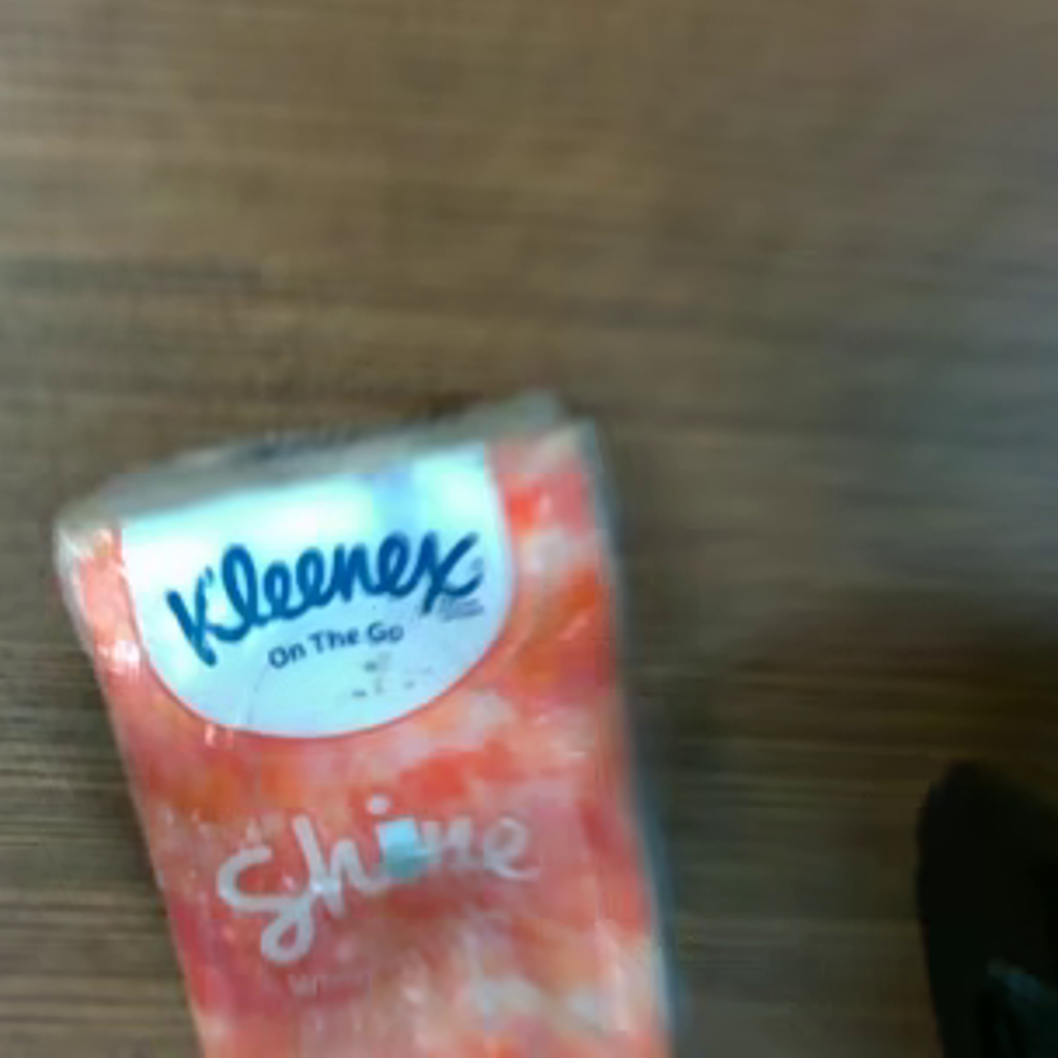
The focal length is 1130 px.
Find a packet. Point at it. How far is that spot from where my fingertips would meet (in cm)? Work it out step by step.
Where the fingertips would meet: pixel (363, 834), depth ≈ 9.5 cm
Packet: pixel (346, 593), depth ≈ 11.1 cm
Ahead = object depth − fingertip depth = 11.1 − 9.5 = 1.6 cm
Right of the fingertips ≈ -0.2 cm
Down from the fingertips ≈ -1.8 cm
Total distance = √(ahead² + right² + down²) = √(1.6² + (-0.2)² + (-1.8)²) = 2.4 cm
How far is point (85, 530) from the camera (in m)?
0.112
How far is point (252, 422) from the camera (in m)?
0.136
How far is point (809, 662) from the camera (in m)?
0.147
